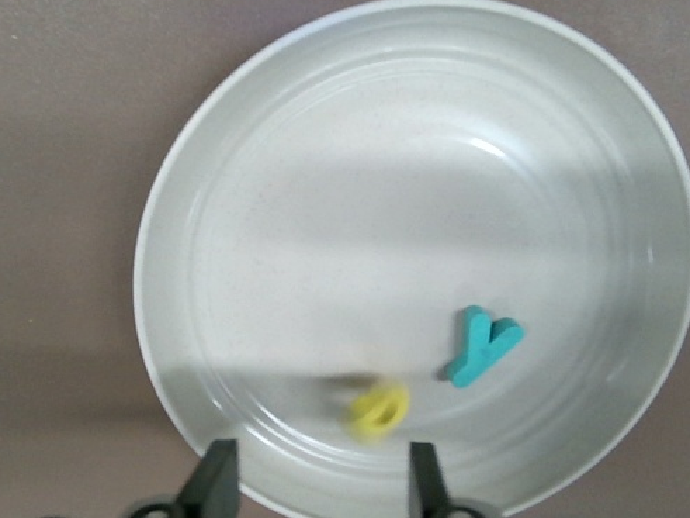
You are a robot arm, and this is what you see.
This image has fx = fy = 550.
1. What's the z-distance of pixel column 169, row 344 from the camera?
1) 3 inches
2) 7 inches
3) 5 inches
2)
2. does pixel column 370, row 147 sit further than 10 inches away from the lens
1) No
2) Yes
1)
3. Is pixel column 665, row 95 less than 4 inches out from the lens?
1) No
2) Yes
1)
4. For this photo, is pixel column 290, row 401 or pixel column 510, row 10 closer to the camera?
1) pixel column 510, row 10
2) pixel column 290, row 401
1)
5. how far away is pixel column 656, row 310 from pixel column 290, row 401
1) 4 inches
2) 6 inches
2)
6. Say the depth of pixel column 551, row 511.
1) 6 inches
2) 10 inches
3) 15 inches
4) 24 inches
2)
